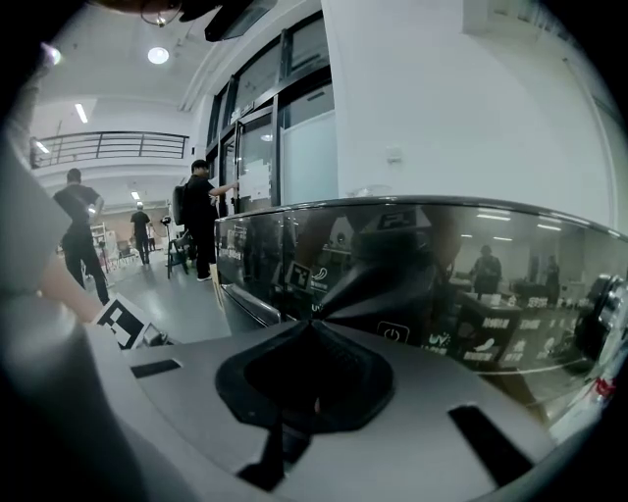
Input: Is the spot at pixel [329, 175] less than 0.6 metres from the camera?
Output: no
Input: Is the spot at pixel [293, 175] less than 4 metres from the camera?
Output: yes
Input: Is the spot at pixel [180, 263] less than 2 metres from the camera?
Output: no
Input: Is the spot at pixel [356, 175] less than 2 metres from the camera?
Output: yes
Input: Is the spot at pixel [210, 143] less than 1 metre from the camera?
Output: no
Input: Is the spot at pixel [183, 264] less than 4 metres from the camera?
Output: yes
